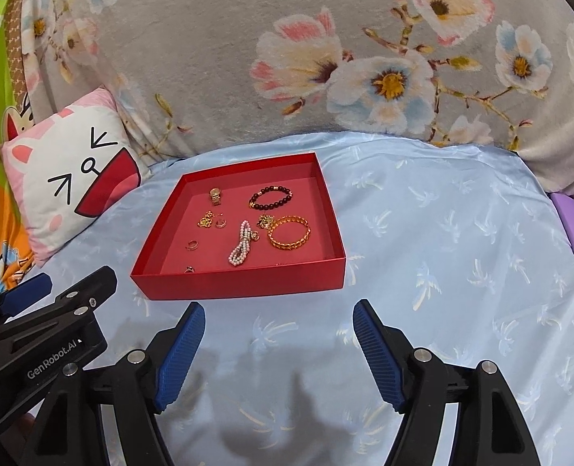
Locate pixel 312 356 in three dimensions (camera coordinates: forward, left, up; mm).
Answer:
(210, -24, -113)

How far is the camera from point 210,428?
0.160 metres

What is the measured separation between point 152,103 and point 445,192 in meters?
0.623

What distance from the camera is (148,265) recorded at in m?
0.287

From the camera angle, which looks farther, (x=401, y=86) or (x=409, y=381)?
(x=401, y=86)

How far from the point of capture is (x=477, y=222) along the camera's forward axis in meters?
0.295

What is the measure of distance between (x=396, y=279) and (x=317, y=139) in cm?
33.0

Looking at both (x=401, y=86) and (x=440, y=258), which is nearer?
(x=440, y=258)

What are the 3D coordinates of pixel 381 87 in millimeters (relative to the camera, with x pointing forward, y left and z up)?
(392, -180, 276)

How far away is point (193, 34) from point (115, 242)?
1.378 feet

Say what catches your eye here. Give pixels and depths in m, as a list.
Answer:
- blue sheet [459,274]: 0.248 m

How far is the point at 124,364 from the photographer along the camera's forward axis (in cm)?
6.2

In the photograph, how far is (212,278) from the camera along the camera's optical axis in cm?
24.5

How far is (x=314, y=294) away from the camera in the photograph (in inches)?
10.37

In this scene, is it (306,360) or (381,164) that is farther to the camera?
(381,164)

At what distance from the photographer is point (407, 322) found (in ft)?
0.721

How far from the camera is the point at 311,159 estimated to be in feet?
1.356

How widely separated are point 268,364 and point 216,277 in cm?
10.1
